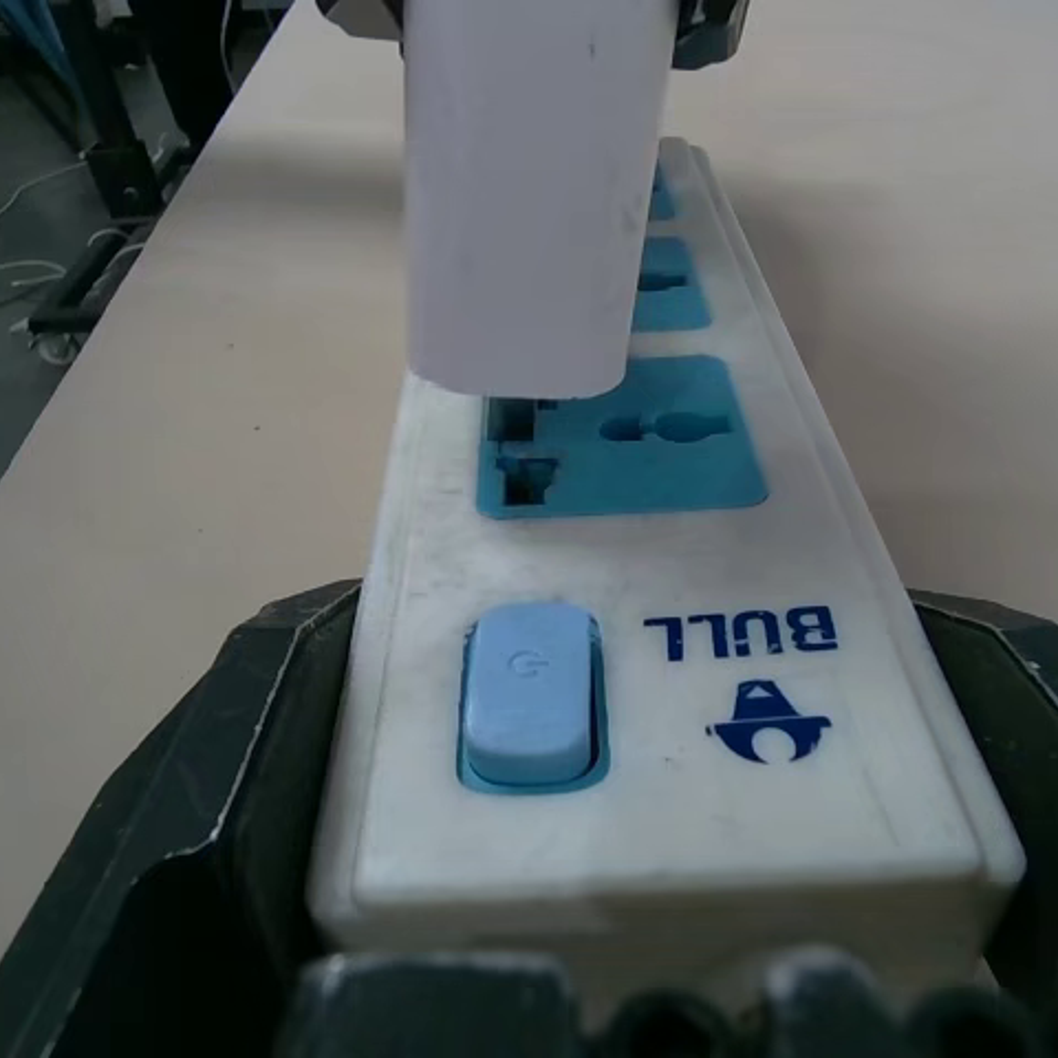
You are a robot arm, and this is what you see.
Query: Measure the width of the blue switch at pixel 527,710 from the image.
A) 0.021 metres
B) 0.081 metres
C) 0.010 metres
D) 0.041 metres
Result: C)
